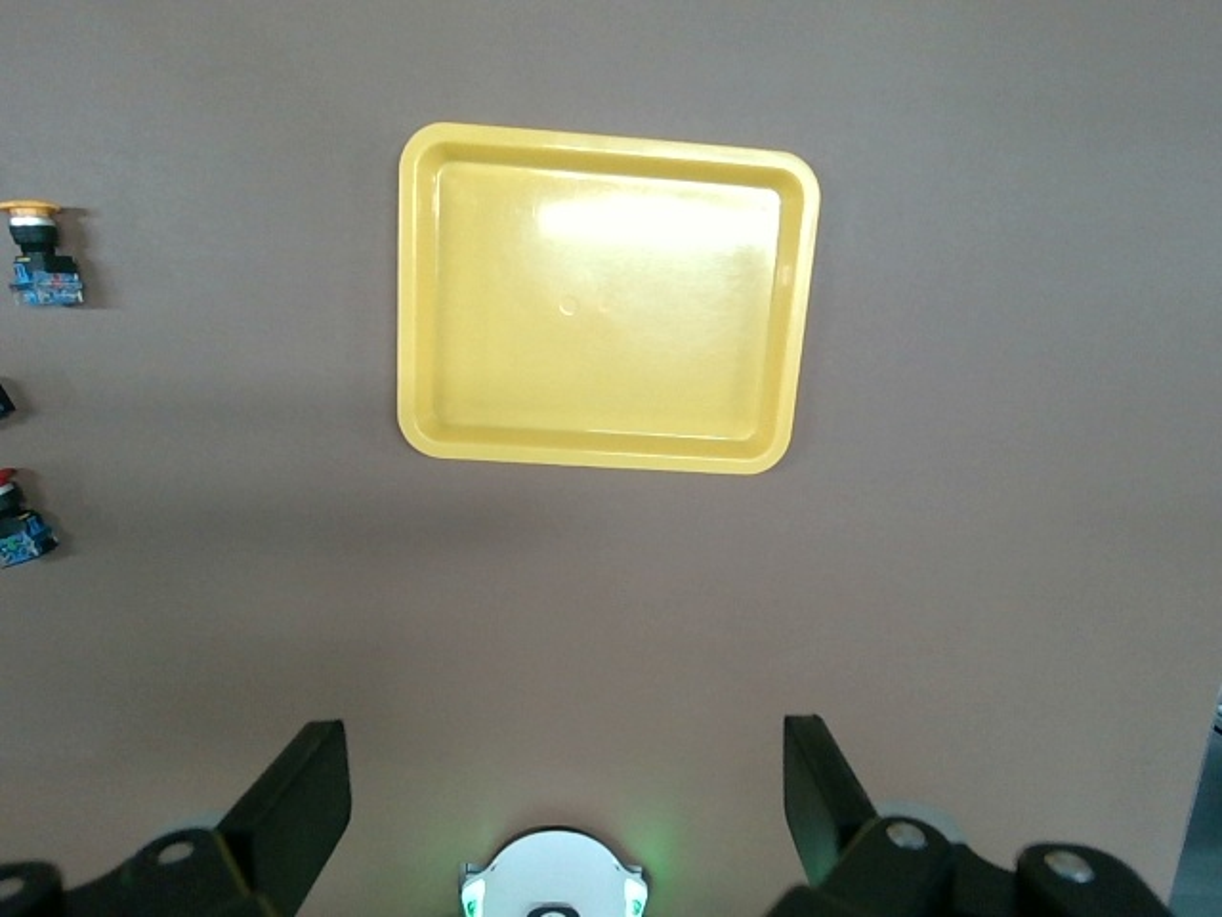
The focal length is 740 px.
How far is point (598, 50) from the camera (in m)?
0.578
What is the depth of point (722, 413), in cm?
65.3
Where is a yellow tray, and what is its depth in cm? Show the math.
Pixel: (606, 298)
Edge pixels: (398, 288), (805, 312)
Apparent size = sqrt((805 - 398)**2 + (312 - 288)**2) = 408 px
Real size ~ 33.5 cm
Depth = focal length * real size / apparent size = 740 * 33.5 / 408 = 60.8 cm
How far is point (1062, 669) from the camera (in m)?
0.727
